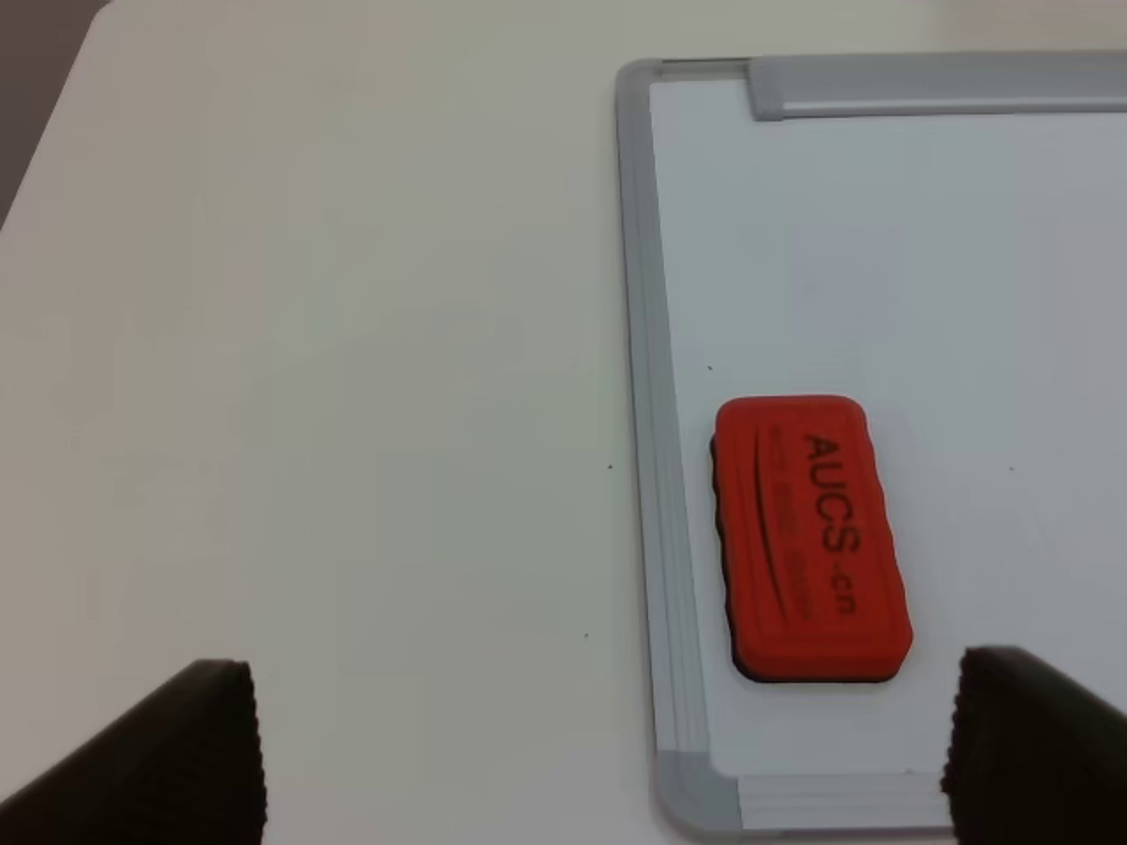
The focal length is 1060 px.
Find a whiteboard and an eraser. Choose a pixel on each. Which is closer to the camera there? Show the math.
Whiteboard: at (916, 264), depth ≈ 47.5 cm
Eraser: at (810, 537), depth ≈ 35.8 cm
Depths: 35.8 < 47.5
Closer: eraser
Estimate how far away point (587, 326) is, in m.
0.45
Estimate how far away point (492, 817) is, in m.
0.33
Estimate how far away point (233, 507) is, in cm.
39.5
